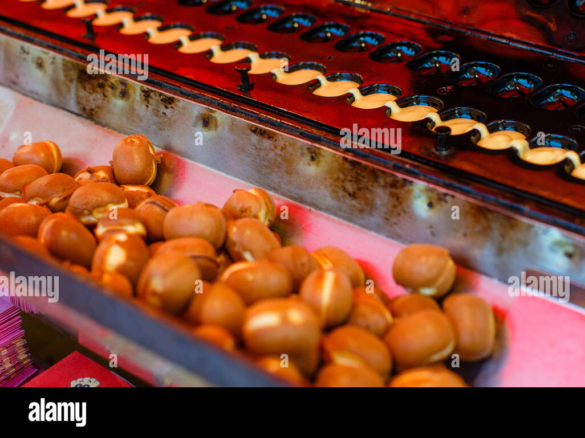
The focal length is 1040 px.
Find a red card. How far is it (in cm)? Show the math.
Pixel: (78, 373)
Opposite edges: (21, 385), (131, 385)
Span in the image = 131 − 21 = 110 px
True span ≈ 6.9 cm
Depth = focal length × true span / span in the image = 1040 × 6.9 / 110 = 65.2 cm
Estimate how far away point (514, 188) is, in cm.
60.1
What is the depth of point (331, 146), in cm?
64.6
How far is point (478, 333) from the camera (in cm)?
56.6
